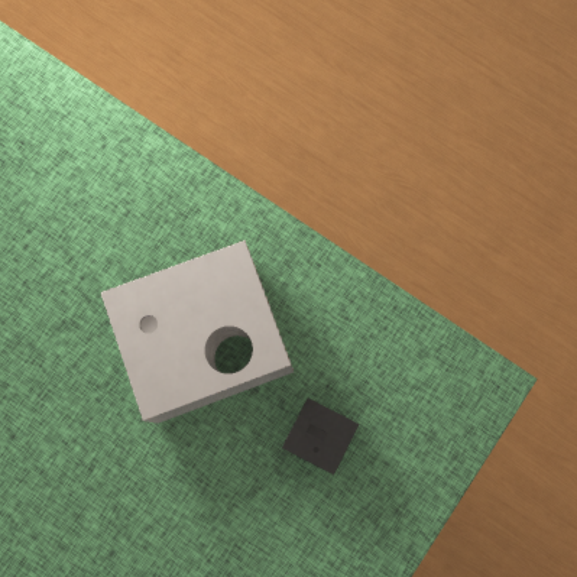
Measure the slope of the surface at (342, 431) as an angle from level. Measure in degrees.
0

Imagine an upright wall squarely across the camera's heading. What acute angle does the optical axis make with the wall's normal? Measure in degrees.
78

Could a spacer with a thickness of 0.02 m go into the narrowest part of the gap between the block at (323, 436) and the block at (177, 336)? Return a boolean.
True

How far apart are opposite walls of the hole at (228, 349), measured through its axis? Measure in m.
0.05

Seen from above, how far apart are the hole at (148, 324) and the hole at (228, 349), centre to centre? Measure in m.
0.09

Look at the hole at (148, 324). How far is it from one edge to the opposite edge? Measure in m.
0.02

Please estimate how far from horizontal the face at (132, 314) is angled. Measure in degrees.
1

